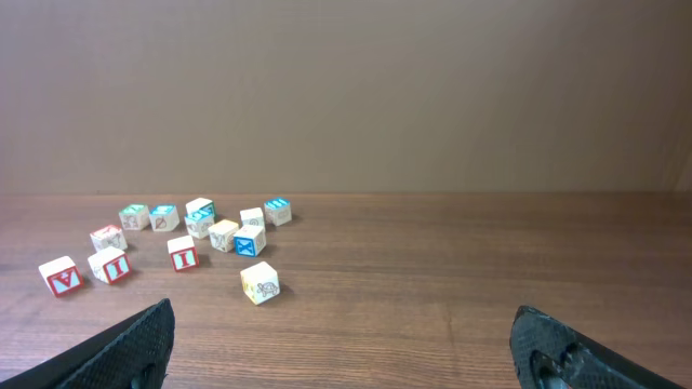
The cream cube at (222, 231) lies to the gripper's left.
Depth-wise, along the approach, the cream cube at (222, 231) lies in front of the fingers by 0.331 metres.
